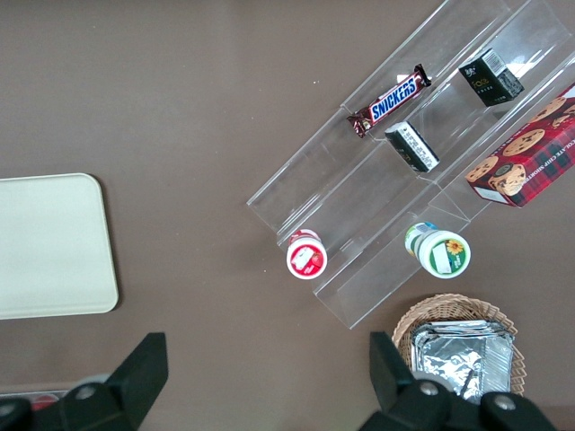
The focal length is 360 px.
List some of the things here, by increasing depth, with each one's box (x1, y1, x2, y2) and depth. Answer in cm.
white green lidded container: [405, 222, 471, 278], 38.0 cm
white green lidded container: [287, 229, 328, 279], 44.4 cm
chocolate bar: [385, 121, 439, 172], 44.6 cm
chocolate bar: [347, 65, 431, 137], 51.2 cm
clear acrylic rack: [248, 0, 575, 328], 62.0 cm
wicker basket: [393, 294, 526, 395], 62.9 cm

